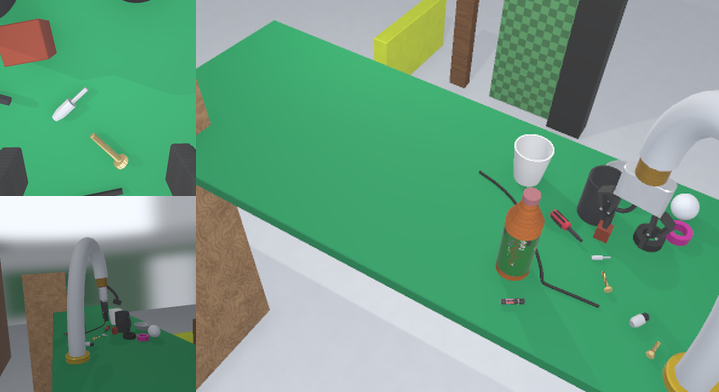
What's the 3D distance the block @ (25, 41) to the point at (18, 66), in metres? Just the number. 0.044
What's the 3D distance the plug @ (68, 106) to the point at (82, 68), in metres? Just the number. 0.034
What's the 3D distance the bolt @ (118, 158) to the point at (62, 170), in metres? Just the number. 0.060
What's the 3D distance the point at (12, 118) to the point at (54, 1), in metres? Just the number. 0.106
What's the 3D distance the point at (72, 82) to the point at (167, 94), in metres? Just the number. 0.085
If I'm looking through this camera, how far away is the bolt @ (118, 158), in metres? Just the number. 0.180
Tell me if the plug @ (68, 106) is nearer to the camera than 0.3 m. Yes.
